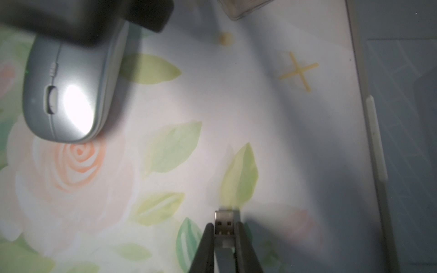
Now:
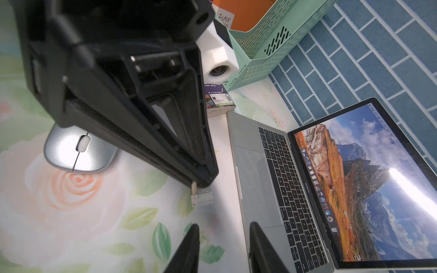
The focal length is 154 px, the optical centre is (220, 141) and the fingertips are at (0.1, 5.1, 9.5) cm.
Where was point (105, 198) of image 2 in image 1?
[109, 177]
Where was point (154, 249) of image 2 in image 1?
[180, 259]
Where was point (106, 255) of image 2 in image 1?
[115, 257]
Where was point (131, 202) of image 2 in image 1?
[143, 183]
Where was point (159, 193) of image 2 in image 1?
[186, 167]
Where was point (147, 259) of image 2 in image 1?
[167, 272]
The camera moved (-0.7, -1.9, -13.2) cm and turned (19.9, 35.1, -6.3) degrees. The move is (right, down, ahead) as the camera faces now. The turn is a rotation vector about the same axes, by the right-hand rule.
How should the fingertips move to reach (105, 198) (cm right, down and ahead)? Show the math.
Same point in image 1: (109, 177)
Lens distortion: small
Corrected for the turn = (109, 177) rotated by (-19.9, -35.1, 6.3) degrees = (-403, 333)
Disparity in x = -403 - 105 = -508 px
Pixels from centre = -403 - 220 = -623 px
Depth = (focal length * move right - pixels from centre * move ahead) / disparity = (154 * (-0.7) - (-623) * (-13.2)) / (-508) = (-107.8 - 8223.6) / (-508) = -8331.4 / (-508) = 16.4 cm
Right of the camera ≈ -12.3 cm
Down from the camera ≈ 5.8 cm
From the fingertips = (right, down, depth) - fingertips = (-12.3, 5.8, 16.4) - (0.1, 5.1, 9.5) = (-12.4, 0.7, 6.9) cm
Between the fingers? no
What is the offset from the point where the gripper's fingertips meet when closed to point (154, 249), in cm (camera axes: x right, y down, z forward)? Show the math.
Same point in image 1: (180, 259)
Lens distortion: small
Corrected for the turn = (180, 259) rotated by (-19.9, -35.1, 6.3) degrees = (-126, 557)
Disparity in y = 557 - 249 = 308 px
Pixels from centre = 557 - 141 = 416 px
Depth = (focal length * move down - pixels from centre * move ahead) / disparity = (154 * (-1.9) - 416 * (-13.2)) / 308 = (-292.6 - (-5491.2)) / 308 = 5198.6 / 308 = 16.9 cm
Right of the camera ≈ -7.2 cm
Down from the camera ≈ 11.1 cm
From the fingertips = (right, down, depth) - fingertips = (-7.2, 11.1, 16.9) - (0.1, 5.1, 9.5) = (-7.3, 6.0, 7.4) cm
Between the fingers? no
